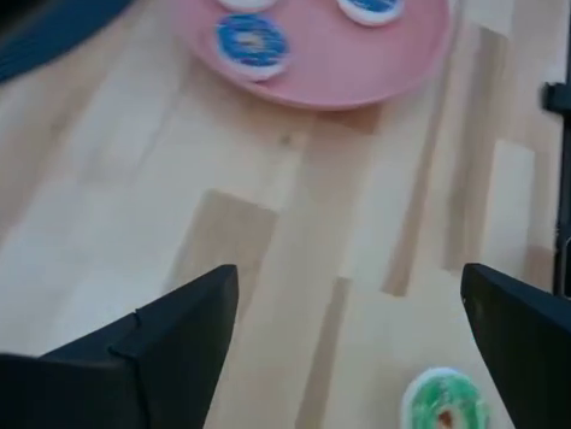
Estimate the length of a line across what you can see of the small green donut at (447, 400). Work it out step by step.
True span ≈ 4.2 cm
Edge pixels: (402, 397), (482, 397)
Apparent span = 482 - 402 = 80 px
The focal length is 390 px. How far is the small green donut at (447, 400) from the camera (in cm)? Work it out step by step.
Depth = focal length * true span / apparent span = 390 * 4.2 / 80 = 20.5 cm
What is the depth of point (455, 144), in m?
0.289
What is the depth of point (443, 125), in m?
0.292
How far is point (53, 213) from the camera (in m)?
0.215
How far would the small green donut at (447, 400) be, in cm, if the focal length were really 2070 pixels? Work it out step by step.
Depth = focal length * true span / apparent span = 2070 * 4.2 / 80 = 108.7 cm
